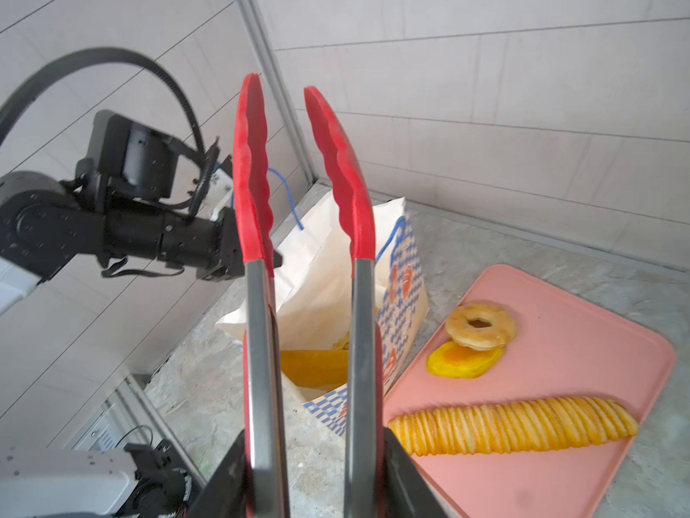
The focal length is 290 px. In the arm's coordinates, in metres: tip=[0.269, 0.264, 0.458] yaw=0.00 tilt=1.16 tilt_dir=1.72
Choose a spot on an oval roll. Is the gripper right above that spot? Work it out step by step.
Oval roll: pixel (464, 360)
Spot straight below the gripper: (413, 506)
Gap right in the picture ≈ 0.114 m
Gap up in the picture ≈ 0.171 m
Picture right, in the arm's axes = (cos(yaw), sin(yaw)) = (cos(0.00), sin(0.00)) = (1.000, 0.000)
Picture up, in the arm's axes = (-sin(yaw), cos(yaw)) = (0.000, 1.000)
Move = gap right · picture right + gap up · picture up = 0.114 · (1.000, 0.000) + 0.171 · (0.000, 1.000) = (0.114, 0.171) m
New position = tip + move = (0.269, 0.264) + (0.114, 0.171) = (0.383, 0.435) m
Length of the move = √(0.114² + 0.171²) = 0.206 m
Lined up (within 0.02 m)? 0.206 ≥ 0.02, so no
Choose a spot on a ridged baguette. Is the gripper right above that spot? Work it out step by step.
Ridged baguette: pixel (516, 426)
Spot straight below the gripper: (413, 506)
Gap right in the picture ≈ 0.158 m
Gap up in the picture ≈ 0.082 m
Picture right, in the arm's axes = (cos(yaw), sin(yaw)) = (cos(0.00), sin(0.00)) = (1.000, 0.000)
Picture up, in the arm's axes = (-sin(yaw), cos(yaw)) = (0.000, 1.000)
Move = gap right · picture right + gap up · picture up = 0.158 · (1.000, 0.000) + 0.082 · (0.000, 1.000) = (0.158, 0.082) m
New position = tip + move = (0.269, 0.264) + (0.158, 0.082) = (0.427, 0.346) m
Length of the move = √(0.158² + 0.082²) = 0.178 m
Lined up (within 0.02 m)? 0.178 ≥ 0.02, so no
